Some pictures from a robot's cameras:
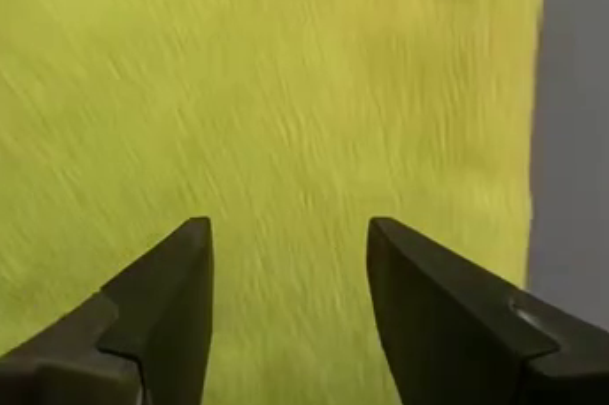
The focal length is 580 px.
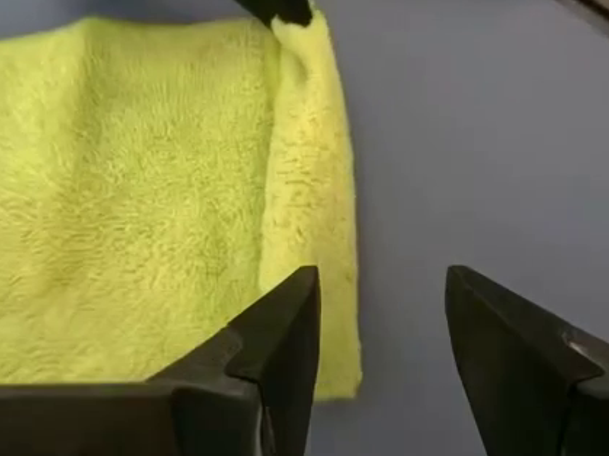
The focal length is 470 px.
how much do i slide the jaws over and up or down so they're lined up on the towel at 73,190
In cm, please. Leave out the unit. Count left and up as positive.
[11.1, 0.1]
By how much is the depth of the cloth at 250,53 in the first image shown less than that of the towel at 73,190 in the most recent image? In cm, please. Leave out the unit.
2.4
